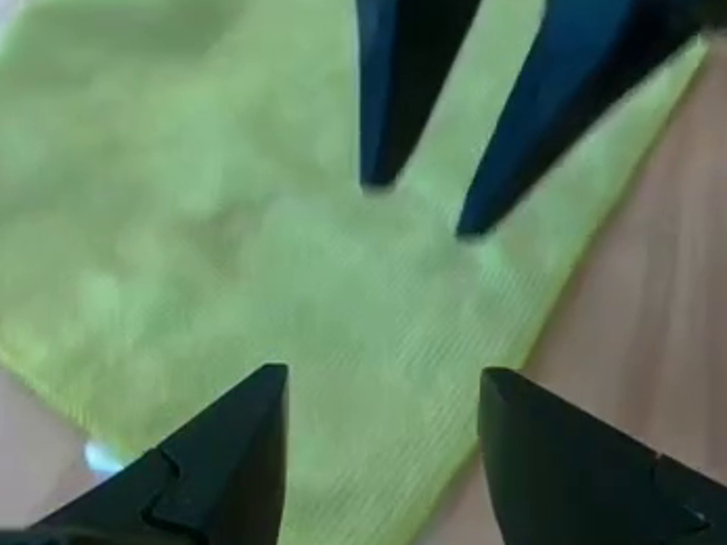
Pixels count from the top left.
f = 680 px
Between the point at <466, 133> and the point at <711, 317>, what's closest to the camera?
The point at <711, 317>.
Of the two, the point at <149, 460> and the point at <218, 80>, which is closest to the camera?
The point at <149, 460>.
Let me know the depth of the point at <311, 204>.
21.6 centimetres.
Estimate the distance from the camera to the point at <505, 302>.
19.8 centimetres.
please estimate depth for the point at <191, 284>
19.3 centimetres.
